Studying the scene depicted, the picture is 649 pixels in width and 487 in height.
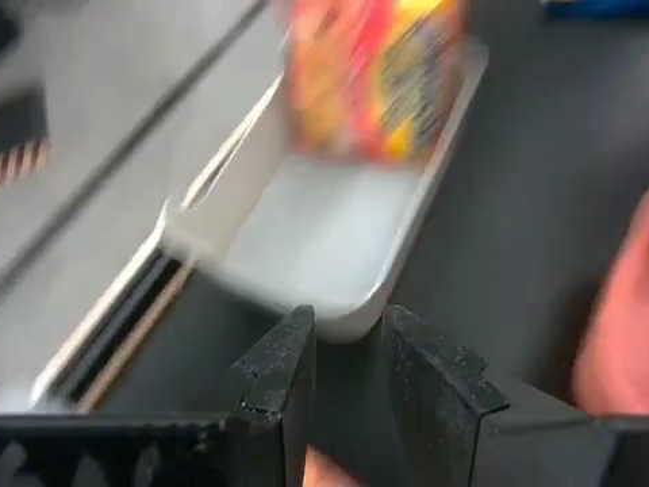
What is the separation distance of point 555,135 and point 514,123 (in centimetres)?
3.0

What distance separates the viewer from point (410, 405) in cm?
8.1

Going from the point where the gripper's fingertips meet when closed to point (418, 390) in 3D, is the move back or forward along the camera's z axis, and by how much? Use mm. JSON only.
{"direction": "back", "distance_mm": 33}

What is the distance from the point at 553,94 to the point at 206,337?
1.067ft

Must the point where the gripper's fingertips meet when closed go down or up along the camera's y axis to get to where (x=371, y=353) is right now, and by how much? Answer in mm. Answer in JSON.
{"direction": "down", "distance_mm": 51}

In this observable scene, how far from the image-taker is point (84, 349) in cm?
29.7

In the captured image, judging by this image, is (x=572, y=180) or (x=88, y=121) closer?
(x=572, y=180)

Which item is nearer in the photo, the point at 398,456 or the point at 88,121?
the point at 398,456

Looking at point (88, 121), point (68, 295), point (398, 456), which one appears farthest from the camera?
point (88, 121)

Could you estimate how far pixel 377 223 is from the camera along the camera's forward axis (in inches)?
12.49

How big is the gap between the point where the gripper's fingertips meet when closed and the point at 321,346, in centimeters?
18.5

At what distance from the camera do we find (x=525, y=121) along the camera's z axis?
34.3 centimetres

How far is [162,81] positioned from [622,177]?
5.748 feet

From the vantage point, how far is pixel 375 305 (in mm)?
241

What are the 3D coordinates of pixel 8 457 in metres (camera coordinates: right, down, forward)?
(-0.026, 0.018, 0.034)

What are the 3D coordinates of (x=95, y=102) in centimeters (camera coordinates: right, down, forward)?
(-92.7, -57.1, 173.1)

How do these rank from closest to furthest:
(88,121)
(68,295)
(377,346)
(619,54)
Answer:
1. (377,346)
2. (619,54)
3. (68,295)
4. (88,121)

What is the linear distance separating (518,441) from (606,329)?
0.604 ft

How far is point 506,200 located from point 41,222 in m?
1.618

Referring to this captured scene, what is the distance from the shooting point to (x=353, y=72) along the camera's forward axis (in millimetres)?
290

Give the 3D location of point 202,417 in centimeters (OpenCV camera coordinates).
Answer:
(-1.0, 1.4, 3.6)

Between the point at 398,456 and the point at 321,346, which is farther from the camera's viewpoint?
the point at 321,346

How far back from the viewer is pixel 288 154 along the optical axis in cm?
35.8

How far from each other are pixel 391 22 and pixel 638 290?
218 millimetres

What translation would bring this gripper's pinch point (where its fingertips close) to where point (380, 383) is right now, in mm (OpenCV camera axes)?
(28, 67, 162)

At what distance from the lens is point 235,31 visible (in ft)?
5.900

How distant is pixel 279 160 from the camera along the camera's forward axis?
350 mm
